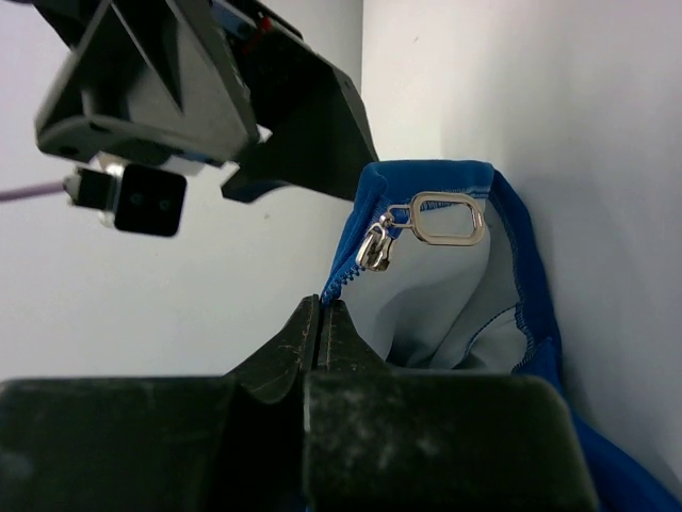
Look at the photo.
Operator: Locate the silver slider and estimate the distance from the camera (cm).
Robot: 374,252, 13.2 cm
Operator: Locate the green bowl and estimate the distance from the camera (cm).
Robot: I can't answer that: there isn't a green bowl in the photo.
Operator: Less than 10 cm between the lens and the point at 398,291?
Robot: no
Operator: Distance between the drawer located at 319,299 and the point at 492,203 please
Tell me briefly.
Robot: I can't find the drawer in this picture.
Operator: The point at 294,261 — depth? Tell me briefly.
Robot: The distance from the camera to the point at 294,261 is 68.3 cm.
